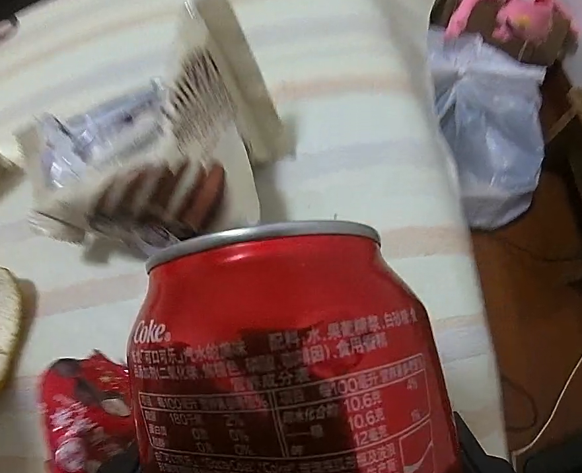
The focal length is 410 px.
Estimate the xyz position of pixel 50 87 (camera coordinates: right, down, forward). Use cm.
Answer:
(-14.6, -9.8, 20.9)

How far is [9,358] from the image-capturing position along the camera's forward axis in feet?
0.51

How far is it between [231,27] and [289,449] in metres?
0.14

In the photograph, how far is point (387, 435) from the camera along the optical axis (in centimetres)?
6.7

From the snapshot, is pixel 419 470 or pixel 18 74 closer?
pixel 419 470

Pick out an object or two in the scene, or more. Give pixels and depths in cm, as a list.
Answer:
- plastic bag (490,139): 57.0 cm
- red wrapper (77,423): 11.5 cm
- striped table (361,79): 19.3 cm
- red can (302,456): 6.4 cm

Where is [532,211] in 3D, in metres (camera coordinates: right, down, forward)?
(0.413, -0.059, 0.620)

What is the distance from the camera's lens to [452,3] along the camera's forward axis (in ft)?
1.83

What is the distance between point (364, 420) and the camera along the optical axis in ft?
0.22

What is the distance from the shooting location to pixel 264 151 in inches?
6.84

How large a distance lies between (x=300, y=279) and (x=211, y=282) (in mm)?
17

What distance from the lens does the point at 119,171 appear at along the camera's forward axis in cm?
12.7

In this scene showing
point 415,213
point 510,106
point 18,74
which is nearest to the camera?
point 415,213

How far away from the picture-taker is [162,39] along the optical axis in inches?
8.34

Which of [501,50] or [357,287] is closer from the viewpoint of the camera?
[357,287]

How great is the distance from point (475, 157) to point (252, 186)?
1.779 ft

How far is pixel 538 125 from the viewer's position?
547mm

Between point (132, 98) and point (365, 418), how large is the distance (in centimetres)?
18.9
